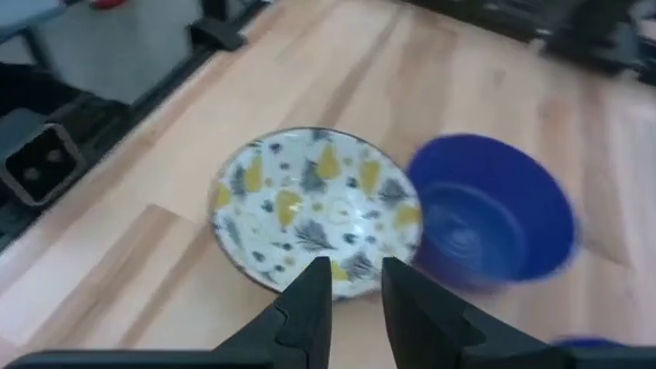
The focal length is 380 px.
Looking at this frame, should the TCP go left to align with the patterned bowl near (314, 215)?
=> yes
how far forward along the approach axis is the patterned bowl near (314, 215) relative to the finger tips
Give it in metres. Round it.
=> about 0.15 metres
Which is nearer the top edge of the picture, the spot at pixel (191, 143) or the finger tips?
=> the spot at pixel (191, 143)
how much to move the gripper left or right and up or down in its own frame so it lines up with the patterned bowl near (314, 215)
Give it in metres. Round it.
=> left: 0.02 metres / down: 0.04 metres
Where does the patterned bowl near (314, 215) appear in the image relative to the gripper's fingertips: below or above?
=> above
